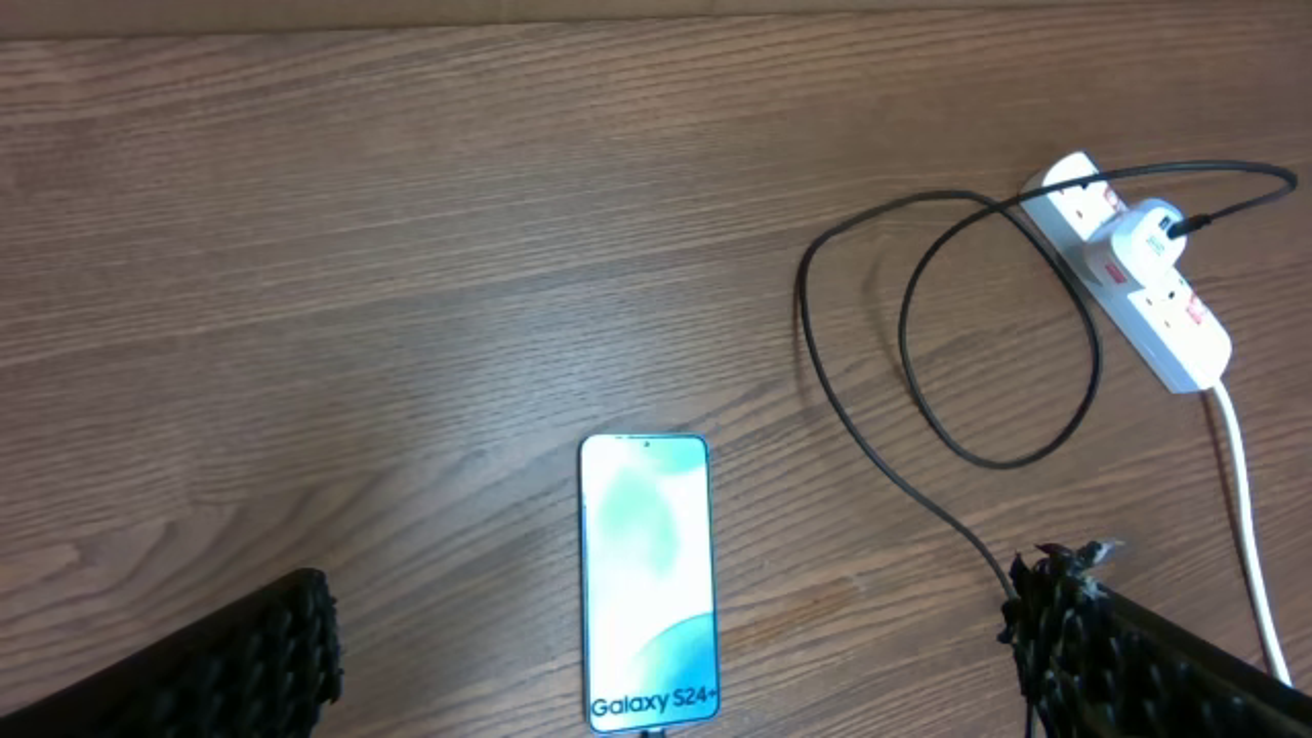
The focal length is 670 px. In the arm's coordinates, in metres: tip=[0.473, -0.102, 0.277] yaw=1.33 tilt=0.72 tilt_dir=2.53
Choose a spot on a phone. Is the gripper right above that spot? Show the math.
Phone: pixel (644, 472)
Where the gripper would land: (497, 533)
Gap right in the picture ≈ 0.079 m
Gap up in the picture ≈ 0.035 m
Picture right, in the arm's axes = (cos(yaw), sin(yaw)) = (cos(1.33), sin(1.33)) = (0.238, 0.971)
Picture up, in the arm's axes = (-sin(yaw), cos(yaw)) = (-0.971, 0.238)
Move = gap right × picture right + gap up × picture up = 0.079 × (0.238, 0.971) + 0.035 × (-0.971, 0.238) = (-0.015, 0.085) m
Target = tip + move = (0.473, -0.102) + (-0.015, 0.085) = (0.458, -0.017) m
Length of the move = √((-0.015)² + 0.085²) = 0.086 m
Lined up (within 0.02 m)? 0.086 ≥ 0.02, so no
